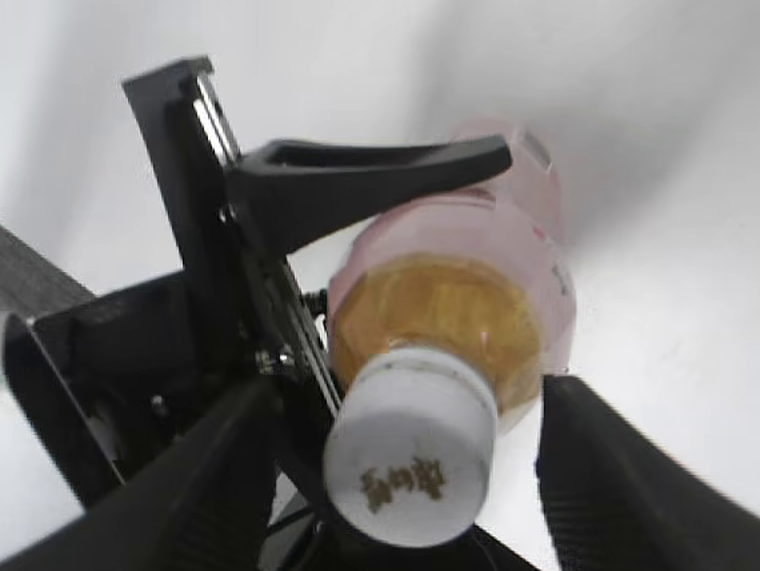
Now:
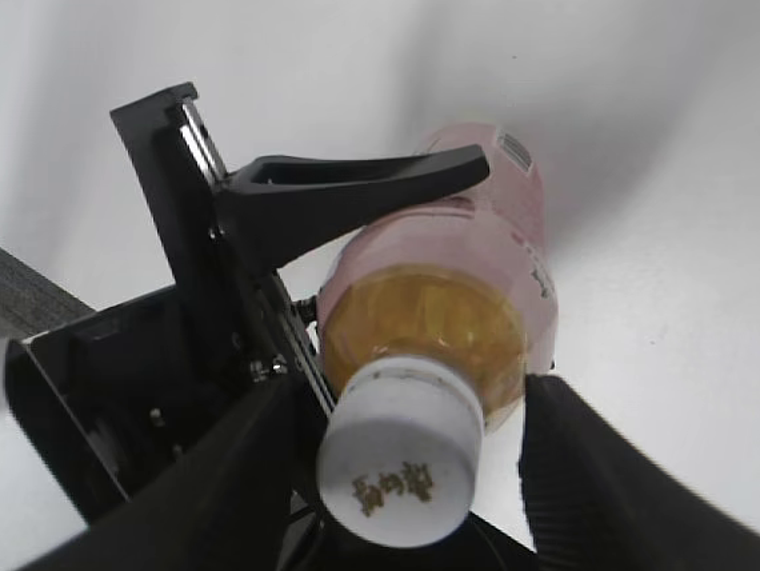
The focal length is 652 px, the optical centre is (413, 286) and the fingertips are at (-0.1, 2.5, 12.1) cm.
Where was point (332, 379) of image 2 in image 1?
[340, 372]
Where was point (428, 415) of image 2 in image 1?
[442, 409]
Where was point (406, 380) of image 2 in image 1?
[420, 373]
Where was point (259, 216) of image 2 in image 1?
[272, 199]
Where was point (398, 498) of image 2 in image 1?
[407, 495]
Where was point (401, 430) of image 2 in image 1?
[414, 424]
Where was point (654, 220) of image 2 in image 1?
[672, 227]
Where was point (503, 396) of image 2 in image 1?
[518, 396]
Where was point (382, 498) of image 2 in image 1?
[390, 494]
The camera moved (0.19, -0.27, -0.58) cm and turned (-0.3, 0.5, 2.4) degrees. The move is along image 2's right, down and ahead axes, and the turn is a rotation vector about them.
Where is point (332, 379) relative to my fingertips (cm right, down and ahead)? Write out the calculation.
Match in image 1: (340, 372)
Lens distortion: small
With the camera's turn undone = (340, 372) rotated by (0.3, -0.5, -2.4) degrees = (338, 372)
Disparity in y = 372 - 379 = -7 px, too small to triangulate
Depth ~ 15.1 cm
Right of the camera = (x - centre x) * depth / focal length = (332 - 413) * 15.1 / 652 = -1.9 cm
Down from the camera = (y - centre y) * depth / focal length = (379 - 286) * 15.1 / 652 = 2.2 cm
From the fingertips = (right, down, depth) - fingertips = (-1.9, 2.2, 15.1) - (-0.1, 2.5, 12.1) = (-1.8, -0.3, 3.0) cm
Between the fingers? no
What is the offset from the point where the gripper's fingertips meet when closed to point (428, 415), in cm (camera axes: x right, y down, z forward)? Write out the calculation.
Match in image 1: (442, 409)
Lens distortion: small
With the camera's turn undone = (442, 409) rotated by (0.3, -0.5, -2.4) degrees = (441, 404)
Disparity in x = 441 - 428 = 13 px
Pixels from centre = 441 - 413 = 28 px
Depth = (focal length * move right - pixels from centre * move ahead) / disparity = (652 * 0.19 - 28 * (-0.58)) / 13 = (123.88 - (-16.24)) / 13 = 140.12 / 13 = 10.8 cm
Right of the camera = (x - centre x) * depth / focal length = (428 - 413) * 10.8 / 652 = 0.2 cm
Down from the camera = (y - centre y) * depth / focal length = (415 - 286) * 10.8 / 652 = 2.1 cm
From the fingertips = (right, down, depth) - fingertips = (0.2, 2.1, 10.8) - (-0.1, 2.5, 12.1) = (0.3, -0.4, -1.3) cm
Between the fingers? yes
